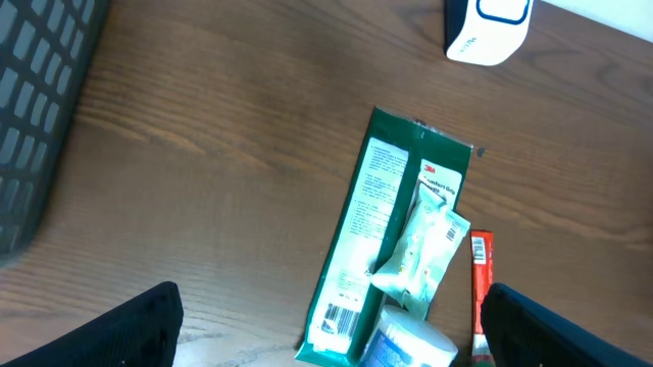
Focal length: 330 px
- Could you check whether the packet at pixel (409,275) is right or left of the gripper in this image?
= right
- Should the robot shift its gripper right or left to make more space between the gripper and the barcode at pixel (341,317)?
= left
